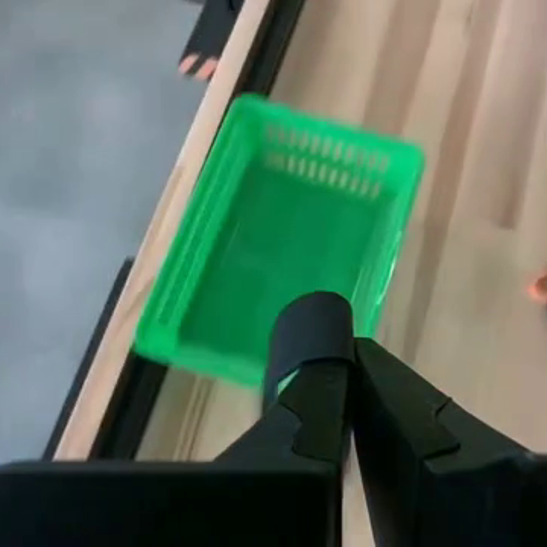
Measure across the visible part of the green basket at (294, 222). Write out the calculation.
Real size ≈ 14.9 cm
Opposite edges: (240, 383), (321, 118)
Apparent size = √((321 − 240)² + (383 − 118)²) = 277 px
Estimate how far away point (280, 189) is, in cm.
31.5
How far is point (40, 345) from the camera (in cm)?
111.5
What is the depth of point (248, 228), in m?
0.31
